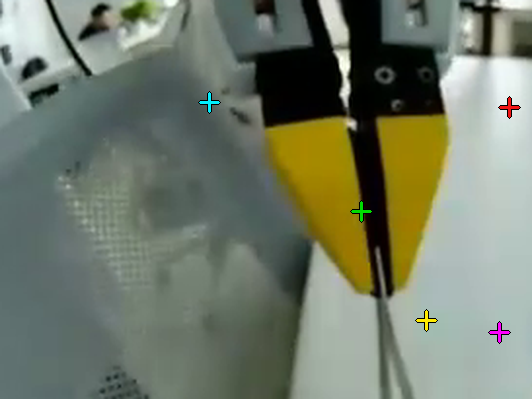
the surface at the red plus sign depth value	43.2 centimeters
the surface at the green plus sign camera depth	10.0 centimeters
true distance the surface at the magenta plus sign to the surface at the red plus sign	35.9 centimeters
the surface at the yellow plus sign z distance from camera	19.9 centimeters
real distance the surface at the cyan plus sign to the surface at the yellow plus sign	17.9 centimeters
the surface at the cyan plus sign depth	25.1 centimeters
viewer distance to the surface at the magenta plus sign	17.8 centimeters
